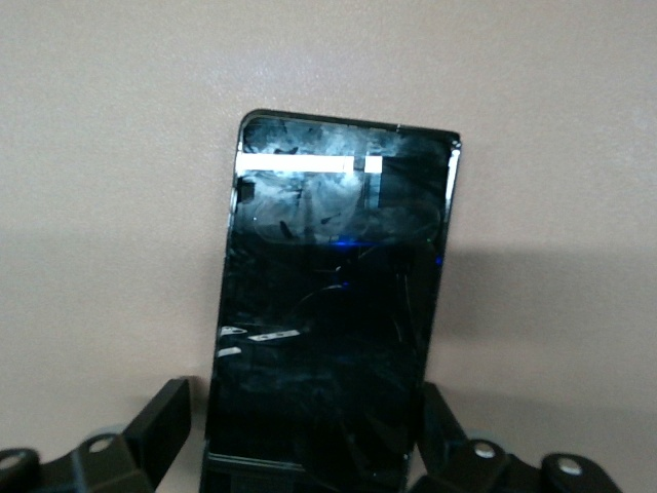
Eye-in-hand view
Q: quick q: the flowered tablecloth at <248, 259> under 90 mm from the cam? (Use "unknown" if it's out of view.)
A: unknown
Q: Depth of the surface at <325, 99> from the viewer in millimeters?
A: Along the camera's viewing axis, the surface at <325, 99> is 136 mm out.
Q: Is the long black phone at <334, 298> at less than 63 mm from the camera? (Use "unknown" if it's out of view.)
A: nope
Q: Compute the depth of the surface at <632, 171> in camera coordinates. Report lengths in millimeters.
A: The depth at the surface at <632, 171> is 131 mm.
